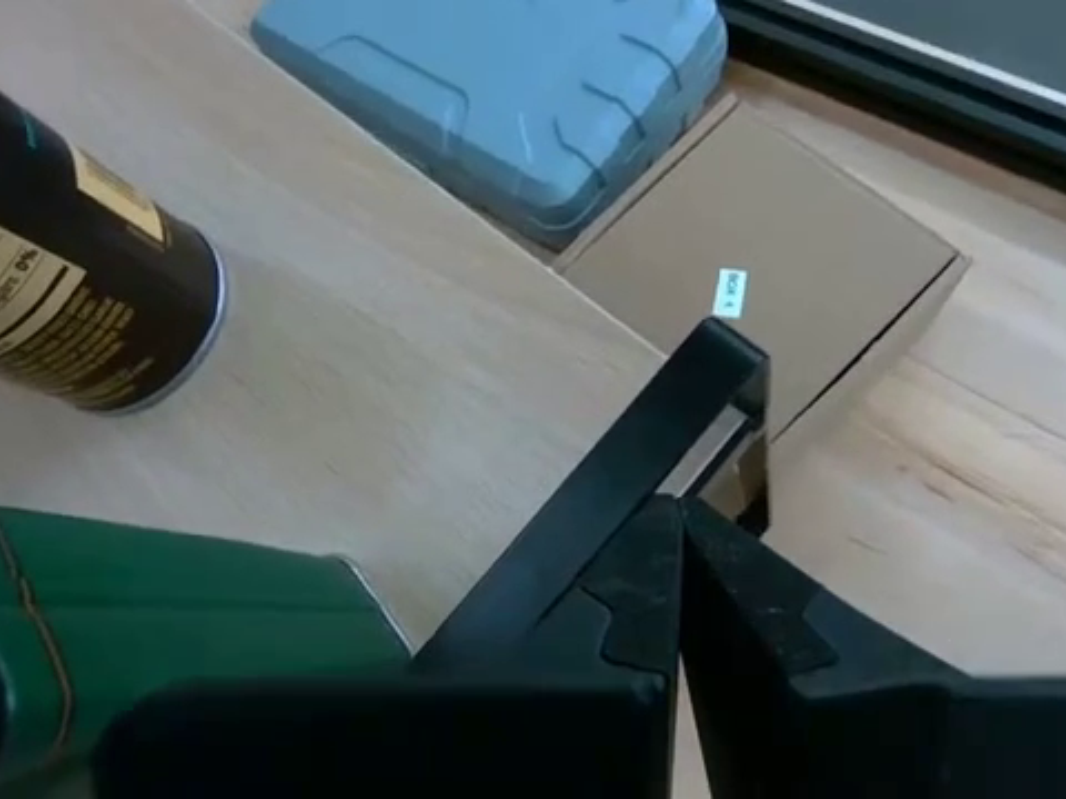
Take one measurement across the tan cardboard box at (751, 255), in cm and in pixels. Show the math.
Physical span ≈ 10.9 cm
Edges: (647, 172), (888, 365)
Span in the image = √((888 − 647)² + (365 − 172)²) = 309 px
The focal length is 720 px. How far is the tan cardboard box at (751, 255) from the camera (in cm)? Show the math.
Depth = focal length × physical span / span in the image = 720 × 10.9 / 309 = 25.4 cm
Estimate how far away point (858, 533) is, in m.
0.262
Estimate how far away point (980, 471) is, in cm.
26.0
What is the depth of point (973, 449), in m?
0.263
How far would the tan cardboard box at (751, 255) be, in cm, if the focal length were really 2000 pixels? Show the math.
Depth = focal length × physical span / span in the image = 2000 × 10.9 / 309 = 70.6 cm
